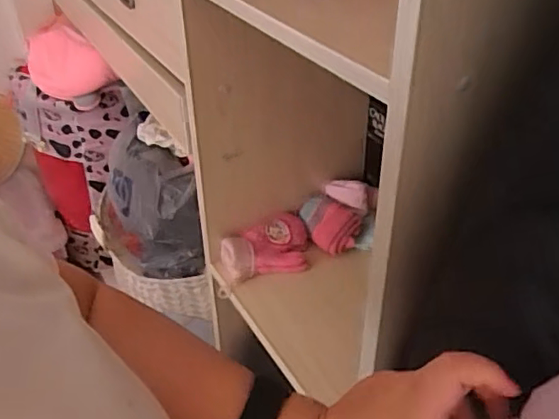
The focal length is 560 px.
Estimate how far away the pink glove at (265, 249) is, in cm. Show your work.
Edges: (220, 257), (309, 239)
True size ≈ 16.1 cm
Apparent size = √((309 − 220)² + (257 − 239)²) = 91 px
Depth = focal length × true size / apparent size = 560 × 16.1 / 91 = 99.1 cm
